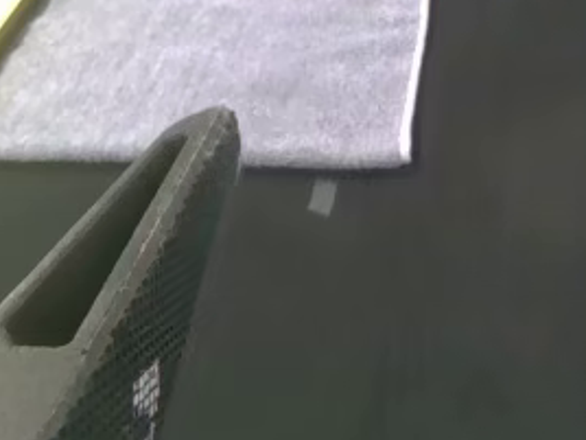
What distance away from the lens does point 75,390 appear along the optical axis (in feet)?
0.263

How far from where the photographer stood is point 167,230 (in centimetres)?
10.1

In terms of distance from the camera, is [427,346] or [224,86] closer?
[427,346]

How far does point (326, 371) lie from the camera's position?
35.8 centimetres

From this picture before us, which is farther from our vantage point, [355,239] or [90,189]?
[90,189]

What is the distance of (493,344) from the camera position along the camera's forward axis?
0.352 metres

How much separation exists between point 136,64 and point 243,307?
0.218 m

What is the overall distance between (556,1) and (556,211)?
0.718 ft

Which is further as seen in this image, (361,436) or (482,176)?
(482,176)

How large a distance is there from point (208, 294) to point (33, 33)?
0.279 meters

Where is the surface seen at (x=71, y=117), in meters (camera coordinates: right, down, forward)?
(-0.139, -0.068, 0.492)

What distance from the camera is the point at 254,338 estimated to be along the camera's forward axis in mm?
376

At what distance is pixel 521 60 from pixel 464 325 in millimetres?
221

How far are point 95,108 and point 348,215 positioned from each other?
0.192 m

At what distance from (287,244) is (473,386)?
5.16 inches

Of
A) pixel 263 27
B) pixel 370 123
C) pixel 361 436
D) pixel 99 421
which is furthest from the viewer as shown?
pixel 263 27

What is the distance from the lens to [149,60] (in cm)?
52.1

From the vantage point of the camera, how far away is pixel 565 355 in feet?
1.118

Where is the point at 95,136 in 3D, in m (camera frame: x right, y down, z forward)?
(-0.121, -0.053, 0.478)

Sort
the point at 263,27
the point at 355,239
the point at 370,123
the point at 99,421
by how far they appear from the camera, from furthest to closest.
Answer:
the point at 263,27 → the point at 370,123 → the point at 355,239 → the point at 99,421

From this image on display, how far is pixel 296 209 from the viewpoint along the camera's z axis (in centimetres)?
42.4

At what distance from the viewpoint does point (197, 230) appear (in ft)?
0.365

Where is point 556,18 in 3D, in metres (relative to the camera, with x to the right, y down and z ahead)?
(0.201, -0.154, 0.510)
